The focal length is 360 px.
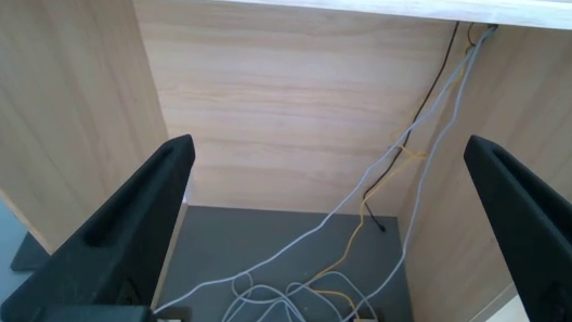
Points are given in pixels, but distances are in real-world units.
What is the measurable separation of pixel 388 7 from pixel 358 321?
962 millimetres

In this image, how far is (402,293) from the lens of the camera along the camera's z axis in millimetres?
1069

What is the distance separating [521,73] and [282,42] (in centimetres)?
48.1

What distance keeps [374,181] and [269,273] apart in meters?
0.430

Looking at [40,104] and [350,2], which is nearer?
[350,2]

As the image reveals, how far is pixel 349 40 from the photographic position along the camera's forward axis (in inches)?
31.31

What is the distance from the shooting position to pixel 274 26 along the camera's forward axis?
78.4 centimetres

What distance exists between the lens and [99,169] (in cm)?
69.0

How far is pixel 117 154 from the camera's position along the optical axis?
75.4cm

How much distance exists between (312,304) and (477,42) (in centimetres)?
80.6

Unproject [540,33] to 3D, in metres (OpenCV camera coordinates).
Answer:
(0.426, -0.214, 0.575)

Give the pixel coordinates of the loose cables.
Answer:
[319,284]

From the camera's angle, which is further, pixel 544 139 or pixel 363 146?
pixel 363 146

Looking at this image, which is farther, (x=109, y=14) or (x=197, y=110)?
(x=197, y=110)

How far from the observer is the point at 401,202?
3.819ft

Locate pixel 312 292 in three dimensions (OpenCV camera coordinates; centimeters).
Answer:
(8.3, 39.2, 107.1)

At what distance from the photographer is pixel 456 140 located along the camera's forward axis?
32.53 inches

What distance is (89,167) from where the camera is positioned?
660 millimetres
